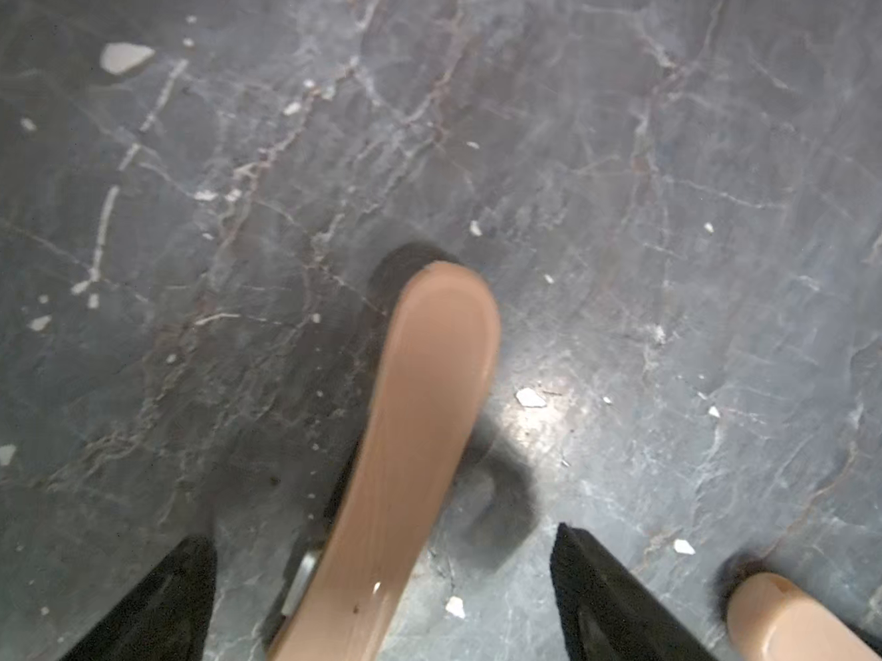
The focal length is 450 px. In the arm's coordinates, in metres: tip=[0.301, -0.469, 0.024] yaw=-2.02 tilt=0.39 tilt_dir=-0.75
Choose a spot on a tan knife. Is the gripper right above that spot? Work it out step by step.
Tan knife: pixel (412, 455)
Going straight down, the gripper lands at: (386, 563)
Offset right in the picture ≈ 0.004 m
Offset up in the picture ≈ 0.024 m
Picture right, in the arm's axes = (cos(yaw), sin(yaw)) = (cos(-2.02), sin(-2.02)) = (-0.434, -0.901)
Picture up, in the arm's axes = (-sin(yaw), cos(yaw)) = (0.901, -0.434)
Move = offset right * picture right + offset up * picture up = 0.004 * (-0.434, -0.901) + 0.024 * (0.901, -0.434) = (0.020, -0.014) m
Goal = tip + move = (0.301, -0.469) + (0.020, -0.014) = (0.321, -0.483) m
Length of the move = sqrt(0.020^2 + (-0.014)^2) = 0.024 m
Lined up (within 0.02 m)? 0.024 >= 0.02, so no
